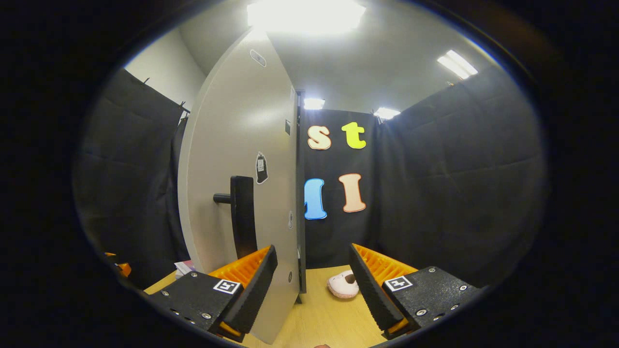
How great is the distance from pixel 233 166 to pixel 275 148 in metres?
0.143

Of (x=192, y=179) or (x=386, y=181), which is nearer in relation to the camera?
(x=192, y=179)

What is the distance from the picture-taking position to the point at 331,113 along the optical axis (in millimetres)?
1213

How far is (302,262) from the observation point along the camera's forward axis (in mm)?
409

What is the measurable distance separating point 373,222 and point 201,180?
1.084 m

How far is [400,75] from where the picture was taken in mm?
1590

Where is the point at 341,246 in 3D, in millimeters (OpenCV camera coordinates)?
(211, 528, 932)

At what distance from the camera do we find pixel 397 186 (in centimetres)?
93.6

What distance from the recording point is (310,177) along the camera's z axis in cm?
103.1

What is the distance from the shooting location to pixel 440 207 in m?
0.612

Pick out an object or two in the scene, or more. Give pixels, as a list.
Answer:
- door (237, 159)

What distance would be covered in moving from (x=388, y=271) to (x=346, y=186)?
0.972 metres

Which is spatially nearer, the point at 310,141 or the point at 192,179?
the point at 192,179

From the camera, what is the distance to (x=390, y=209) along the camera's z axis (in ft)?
3.107

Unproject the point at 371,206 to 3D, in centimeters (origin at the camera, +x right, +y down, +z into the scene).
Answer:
(42.9, 22.7, 101.2)

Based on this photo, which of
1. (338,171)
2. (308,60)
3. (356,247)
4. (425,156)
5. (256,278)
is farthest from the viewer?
(308,60)

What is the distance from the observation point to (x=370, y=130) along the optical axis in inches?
47.19

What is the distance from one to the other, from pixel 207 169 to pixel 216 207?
0.043 m
